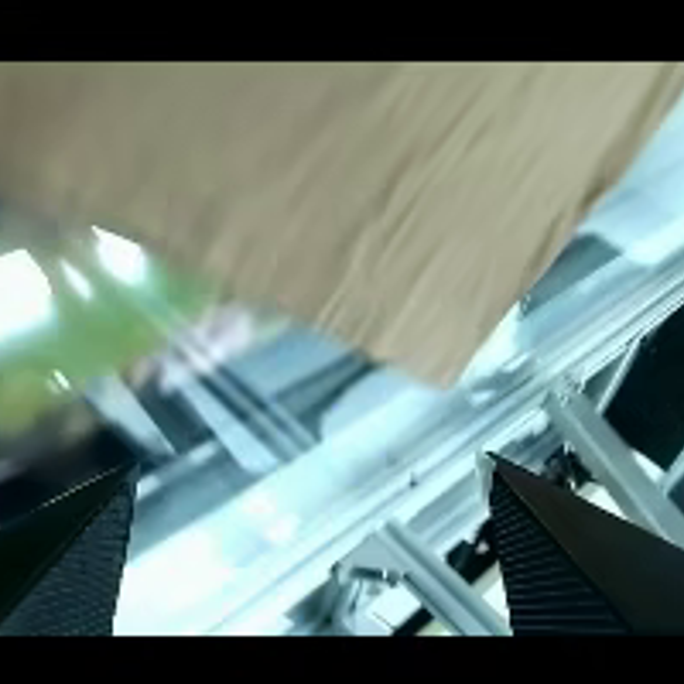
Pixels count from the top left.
**What is the range offset of the surface at (148,548) behind the surface at (141,364)? No need to be exact. Spell it out.**
seven centimetres

**Work out whether the surface at (213,182) or the surface at (613,422) is the more distant one.**
the surface at (613,422)

**Find the depth of the surface at (644,251). No need to be exact. Spell it out.**
fifty-nine centimetres

**Which is nearest the camera out of the surface at (323,555) and the surface at (200,367)?**
the surface at (200,367)

**Find the real distance, not the image one, between the surface at (644,251) and the surface at (613,422). No need to be exact. Spell it out.**
twenty centimetres

**Give the 3D distance separating the surface at (141,364) and the surface at (323,555). No need to be exact. Spell it out.**
twenty-two centimetres

**How far is the surface at (200,367) away from the surface at (213,182)? No need to be exact. Spell it out.**
eight centimetres

